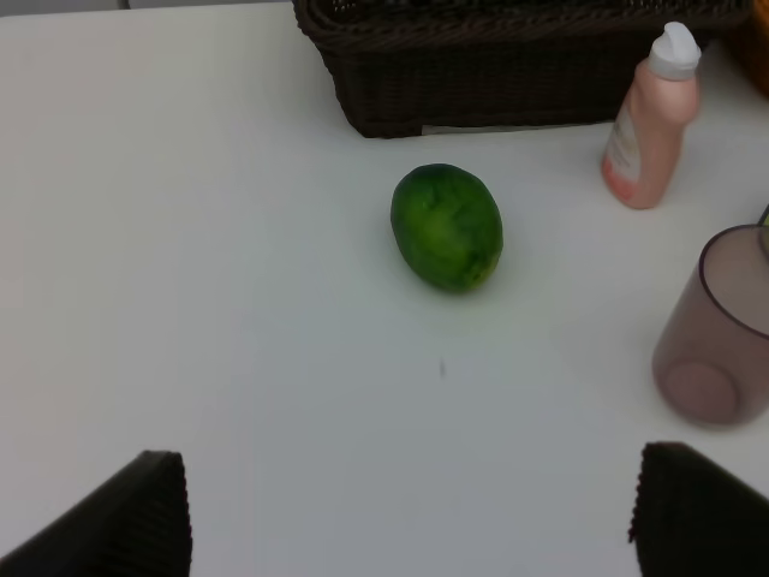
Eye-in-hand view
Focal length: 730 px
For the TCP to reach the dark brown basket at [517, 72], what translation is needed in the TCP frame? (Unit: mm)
right: 83, up: 19 and forward: 402

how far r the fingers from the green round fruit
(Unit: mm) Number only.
306

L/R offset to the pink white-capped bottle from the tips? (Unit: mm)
right: 154

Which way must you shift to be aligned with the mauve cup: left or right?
right

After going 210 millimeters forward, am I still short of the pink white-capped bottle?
yes

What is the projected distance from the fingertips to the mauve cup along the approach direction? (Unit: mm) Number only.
197

